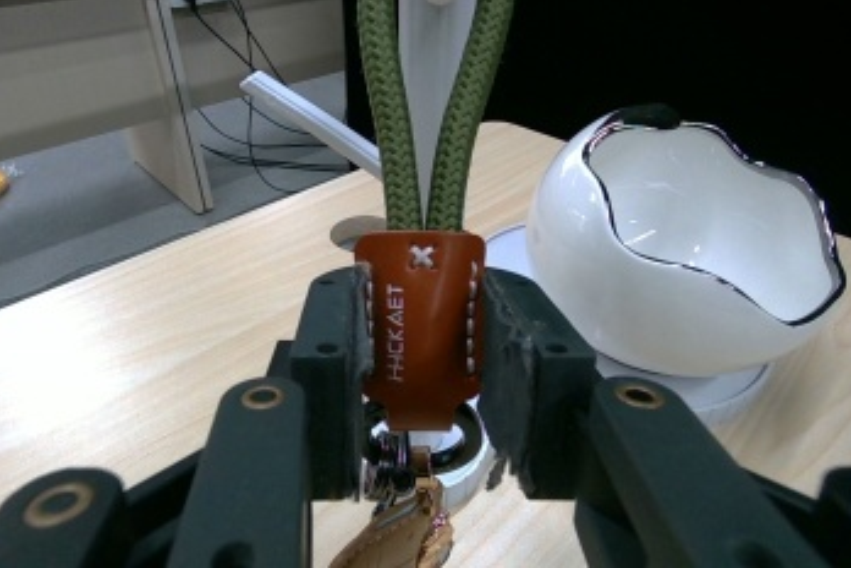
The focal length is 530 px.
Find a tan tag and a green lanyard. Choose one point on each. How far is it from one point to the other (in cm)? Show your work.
Tan tag: pixel (424, 302), depth ≈ 9.6 cm
Green lanyard: pixel (407, 170), depth ≈ 10.3 cm
Difference across the image ≈ 2.5 cm
Depth difference = 10.3 - 9.6 = 0.7 cm
Distance = √(difference across the image² + depth difference²) = √(2.5² + 0.7²) = 2.6 cm
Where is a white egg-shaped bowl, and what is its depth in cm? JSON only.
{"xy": [666, 206], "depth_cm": 28.3}
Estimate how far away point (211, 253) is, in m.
0.37
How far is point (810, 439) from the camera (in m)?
0.24
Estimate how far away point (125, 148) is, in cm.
195.9
